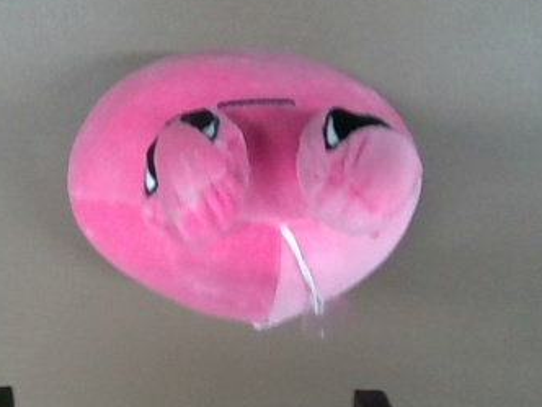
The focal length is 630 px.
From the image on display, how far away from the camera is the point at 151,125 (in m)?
0.28

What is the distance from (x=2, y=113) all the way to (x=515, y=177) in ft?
1.14

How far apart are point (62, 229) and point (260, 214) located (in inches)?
7.66

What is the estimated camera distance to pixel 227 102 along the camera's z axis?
284 millimetres

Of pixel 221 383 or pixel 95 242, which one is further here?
pixel 221 383

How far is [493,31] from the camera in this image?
42.5cm

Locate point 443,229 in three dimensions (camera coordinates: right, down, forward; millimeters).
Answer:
(119, 18, 453)

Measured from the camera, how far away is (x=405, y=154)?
235 millimetres

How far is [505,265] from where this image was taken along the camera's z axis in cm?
46.6

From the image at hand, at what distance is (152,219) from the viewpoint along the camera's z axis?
0.25 metres

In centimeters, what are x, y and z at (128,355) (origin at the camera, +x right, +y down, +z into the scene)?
(-10.2, 10.7, 44.3)

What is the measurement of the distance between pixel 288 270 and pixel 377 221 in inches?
2.69

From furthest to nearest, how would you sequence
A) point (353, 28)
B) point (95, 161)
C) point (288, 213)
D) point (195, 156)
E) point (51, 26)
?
point (353, 28) → point (51, 26) → point (95, 161) → point (288, 213) → point (195, 156)

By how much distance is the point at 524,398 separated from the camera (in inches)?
19.48

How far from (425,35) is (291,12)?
90mm

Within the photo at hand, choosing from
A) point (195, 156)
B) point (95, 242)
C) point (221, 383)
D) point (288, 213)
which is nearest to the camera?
point (195, 156)

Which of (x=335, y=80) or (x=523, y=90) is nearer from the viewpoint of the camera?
(x=335, y=80)

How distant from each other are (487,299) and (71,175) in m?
0.31

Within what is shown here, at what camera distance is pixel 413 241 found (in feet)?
1.48

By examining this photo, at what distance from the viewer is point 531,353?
0.49 m

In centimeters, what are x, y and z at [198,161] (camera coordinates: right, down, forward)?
(-2.6, -1.5, 21.9)

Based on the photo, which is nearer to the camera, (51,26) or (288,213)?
(288,213)

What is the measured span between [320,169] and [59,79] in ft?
0.73
